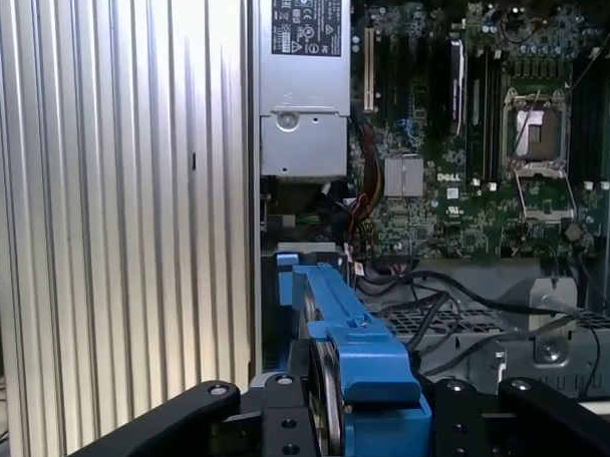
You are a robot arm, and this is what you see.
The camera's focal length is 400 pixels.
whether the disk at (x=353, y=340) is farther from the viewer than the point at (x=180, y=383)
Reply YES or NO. NO
